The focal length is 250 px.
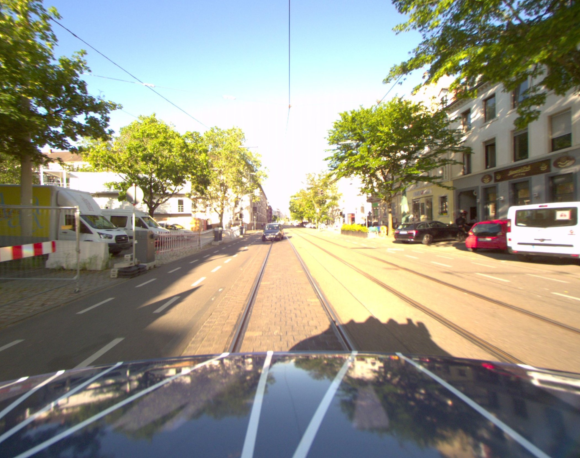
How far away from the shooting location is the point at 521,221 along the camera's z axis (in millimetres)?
8877

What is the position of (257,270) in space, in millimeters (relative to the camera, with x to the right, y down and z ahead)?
(-1209, 1492, 9007)

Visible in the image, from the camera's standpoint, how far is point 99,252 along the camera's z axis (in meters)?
8.36

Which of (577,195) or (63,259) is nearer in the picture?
(63,259)

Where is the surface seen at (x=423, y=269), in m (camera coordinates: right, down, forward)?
(4.55, 1.39, 9.10)

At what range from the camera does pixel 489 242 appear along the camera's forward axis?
37.6 ft

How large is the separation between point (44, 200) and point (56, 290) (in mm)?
6567

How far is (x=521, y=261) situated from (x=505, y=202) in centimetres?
1005

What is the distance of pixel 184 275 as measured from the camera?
27.5ft

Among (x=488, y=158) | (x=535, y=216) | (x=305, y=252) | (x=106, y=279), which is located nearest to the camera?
(x=106, y=279)

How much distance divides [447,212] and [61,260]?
1039 inches

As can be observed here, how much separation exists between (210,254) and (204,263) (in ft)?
11.3

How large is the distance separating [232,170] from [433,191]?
105 ft

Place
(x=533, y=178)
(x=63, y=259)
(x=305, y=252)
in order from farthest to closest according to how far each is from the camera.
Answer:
(x=533, y=178) > (x=305, y=252) > (x=63, y=259)

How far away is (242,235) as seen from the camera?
32588mm

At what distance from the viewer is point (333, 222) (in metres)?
69.5

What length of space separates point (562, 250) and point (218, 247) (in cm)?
1691

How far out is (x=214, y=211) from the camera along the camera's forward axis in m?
53.3

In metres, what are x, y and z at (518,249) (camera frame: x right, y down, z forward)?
(7.48, 0.65, 8.92)

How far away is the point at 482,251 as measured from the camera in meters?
11.7

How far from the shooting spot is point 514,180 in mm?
16351

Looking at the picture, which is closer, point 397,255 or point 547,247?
point 547,247

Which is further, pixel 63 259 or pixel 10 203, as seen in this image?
pixel 10 203
